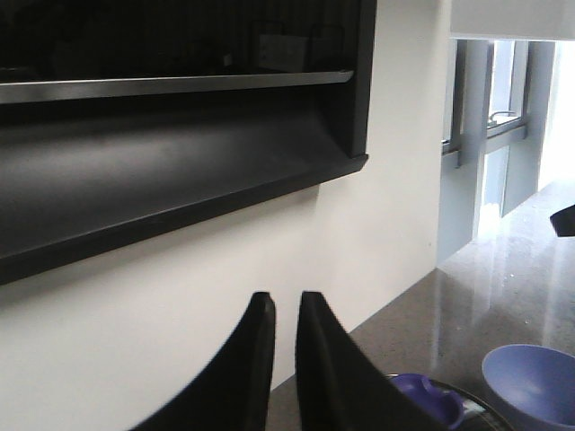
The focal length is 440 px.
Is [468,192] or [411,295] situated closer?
[411,295]

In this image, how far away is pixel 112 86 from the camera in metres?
0.321

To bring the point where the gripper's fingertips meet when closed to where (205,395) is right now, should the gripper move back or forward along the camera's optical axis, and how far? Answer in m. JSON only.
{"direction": "back", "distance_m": 0.049}

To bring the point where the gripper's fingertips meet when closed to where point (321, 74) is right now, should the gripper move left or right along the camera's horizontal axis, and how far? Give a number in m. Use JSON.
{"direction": "right", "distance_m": 0.036}

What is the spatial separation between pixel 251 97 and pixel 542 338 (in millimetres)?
607

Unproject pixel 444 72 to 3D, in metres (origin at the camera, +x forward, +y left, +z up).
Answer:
(0.840, -0.294, 0.236)

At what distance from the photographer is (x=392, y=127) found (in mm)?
738

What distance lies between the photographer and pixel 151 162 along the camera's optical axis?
15.25 inches

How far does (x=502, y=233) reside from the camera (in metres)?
1.137

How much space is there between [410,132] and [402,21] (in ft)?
0.612

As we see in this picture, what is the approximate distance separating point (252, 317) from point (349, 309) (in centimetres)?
67.2

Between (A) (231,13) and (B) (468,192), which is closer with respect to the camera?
(A) (231,13)

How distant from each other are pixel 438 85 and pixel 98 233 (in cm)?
69.8

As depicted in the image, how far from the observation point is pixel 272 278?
58.6cm

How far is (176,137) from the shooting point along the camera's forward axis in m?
0.414

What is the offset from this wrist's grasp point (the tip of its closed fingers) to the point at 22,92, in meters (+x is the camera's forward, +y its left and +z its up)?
(0.170, 0.169, 0.101)

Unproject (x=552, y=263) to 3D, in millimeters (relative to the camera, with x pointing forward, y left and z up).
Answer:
(966, -572, -142)

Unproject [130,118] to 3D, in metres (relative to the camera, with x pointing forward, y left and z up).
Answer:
(0.386, 0.136, 0.069)

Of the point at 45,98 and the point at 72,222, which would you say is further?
the point at 72,222

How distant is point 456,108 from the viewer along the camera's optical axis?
5.621 ft

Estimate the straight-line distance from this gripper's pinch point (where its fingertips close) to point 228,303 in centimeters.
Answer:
43.3

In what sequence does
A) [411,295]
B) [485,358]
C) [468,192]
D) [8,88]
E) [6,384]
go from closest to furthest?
[8,88]
[6,384]
[485,358]
[411,295]
[468,192]

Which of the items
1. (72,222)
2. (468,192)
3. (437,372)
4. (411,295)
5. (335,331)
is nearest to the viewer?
(335,331)

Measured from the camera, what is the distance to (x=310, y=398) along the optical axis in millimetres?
79

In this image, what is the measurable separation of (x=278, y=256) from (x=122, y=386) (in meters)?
0.237

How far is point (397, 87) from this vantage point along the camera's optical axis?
0.726 m
